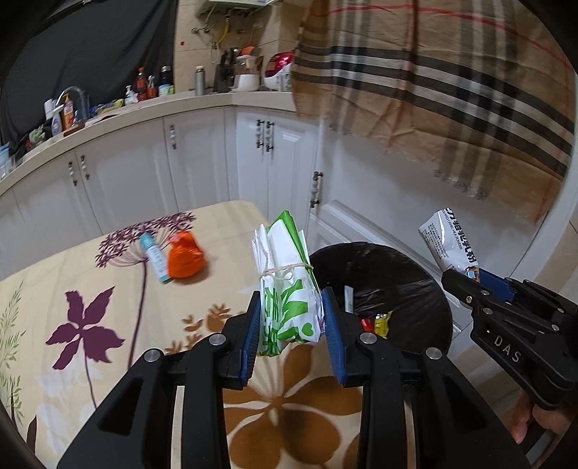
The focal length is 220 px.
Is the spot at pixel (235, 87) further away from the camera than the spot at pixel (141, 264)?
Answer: Yep
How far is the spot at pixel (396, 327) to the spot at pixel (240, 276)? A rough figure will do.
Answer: About 294 millimeters.
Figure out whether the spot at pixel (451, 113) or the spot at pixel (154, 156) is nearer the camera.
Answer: The nearer one is the spot at pixel (451, 113).
